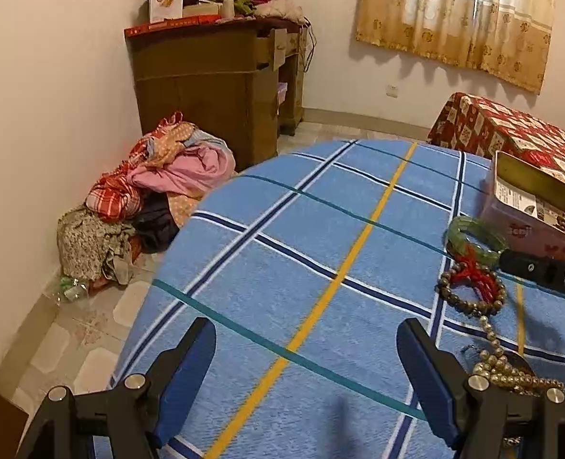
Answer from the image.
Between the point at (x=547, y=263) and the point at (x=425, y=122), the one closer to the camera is the point at (x=547, y=263).
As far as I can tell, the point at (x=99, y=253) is 872 millimeters from the camera.
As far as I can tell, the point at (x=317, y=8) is 1639 millimeters from the camera.
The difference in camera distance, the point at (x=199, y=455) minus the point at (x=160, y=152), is -862 millimeters.
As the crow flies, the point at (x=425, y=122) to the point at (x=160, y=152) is 1920 millimeters.
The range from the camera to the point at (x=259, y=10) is 1166 millimeters.
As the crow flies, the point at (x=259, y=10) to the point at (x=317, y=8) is 757 millimeters.
